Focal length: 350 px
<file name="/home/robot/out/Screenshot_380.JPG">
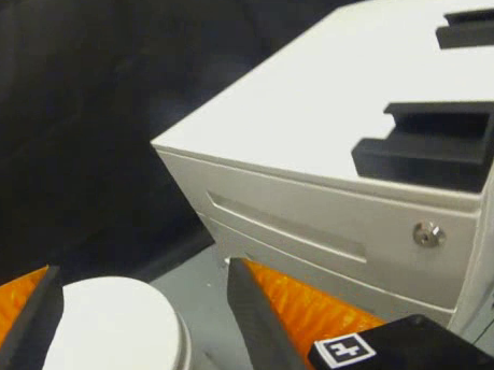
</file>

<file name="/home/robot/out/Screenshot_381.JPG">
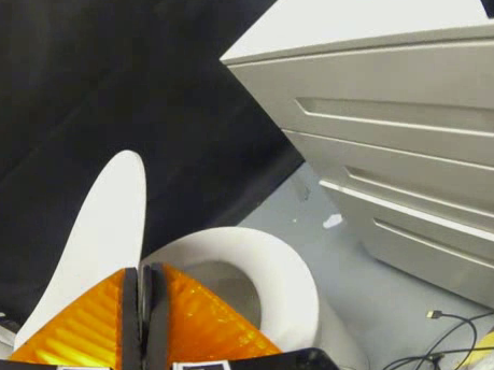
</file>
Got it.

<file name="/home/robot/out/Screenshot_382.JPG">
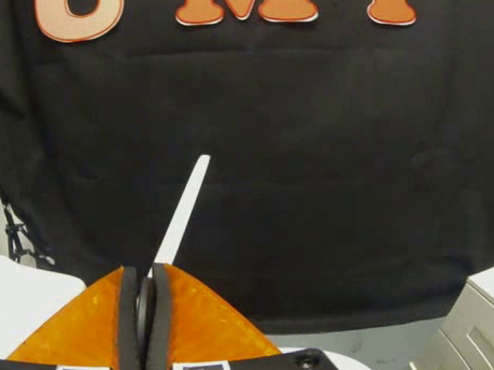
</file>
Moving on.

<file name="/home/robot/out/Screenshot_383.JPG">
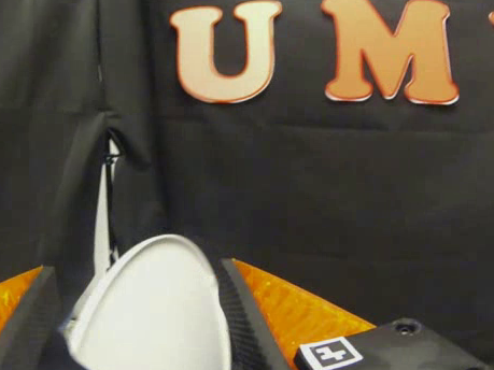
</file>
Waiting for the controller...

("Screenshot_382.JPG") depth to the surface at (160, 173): 109.0 cm
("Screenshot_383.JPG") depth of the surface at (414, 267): 99.1 cm
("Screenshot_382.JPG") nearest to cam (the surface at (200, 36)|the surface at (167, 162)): The surface at (200, 36)
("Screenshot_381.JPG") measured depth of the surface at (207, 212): 131.1 cm
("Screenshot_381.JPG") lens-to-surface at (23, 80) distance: 78.5 cm
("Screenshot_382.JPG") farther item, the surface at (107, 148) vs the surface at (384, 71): The surface at (107, 148)
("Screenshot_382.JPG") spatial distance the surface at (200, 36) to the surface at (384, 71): 56.4 cm
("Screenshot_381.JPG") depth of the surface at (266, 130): 128.3 cm
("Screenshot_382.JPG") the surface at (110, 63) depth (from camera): 94.8 cm
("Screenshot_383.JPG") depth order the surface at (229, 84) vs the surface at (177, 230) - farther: The surface at (177, 230)
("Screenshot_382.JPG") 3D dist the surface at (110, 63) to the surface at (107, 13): 18.3 cm
